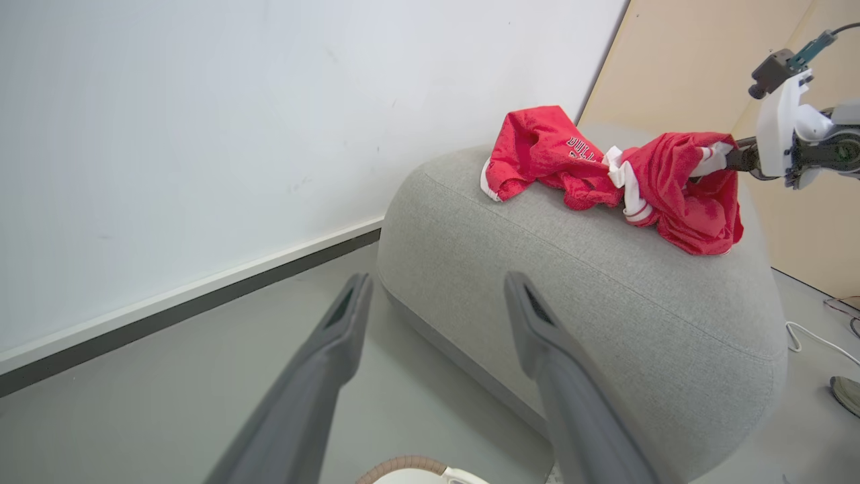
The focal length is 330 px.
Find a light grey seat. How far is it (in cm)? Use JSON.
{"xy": [577, 289], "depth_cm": 38.4}
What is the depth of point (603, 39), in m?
1.372
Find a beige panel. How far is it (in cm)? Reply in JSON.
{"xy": [678, 61], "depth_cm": 128.0}
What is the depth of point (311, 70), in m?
0.516
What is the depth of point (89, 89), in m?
0.334
